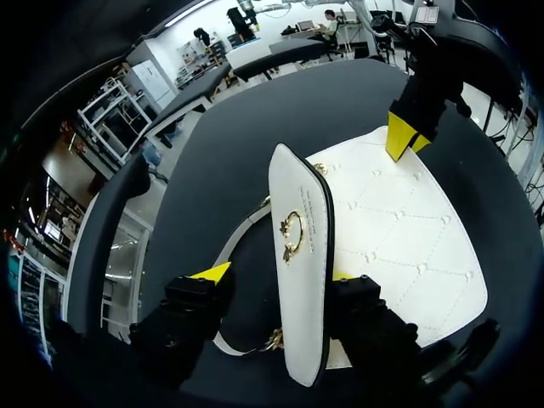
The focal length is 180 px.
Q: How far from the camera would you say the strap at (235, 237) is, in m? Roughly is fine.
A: 0.22 metres
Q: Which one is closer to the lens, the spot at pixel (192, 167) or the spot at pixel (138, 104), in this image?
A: the spot at pixel (192, 167)
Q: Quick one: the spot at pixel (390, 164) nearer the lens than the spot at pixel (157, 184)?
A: yes
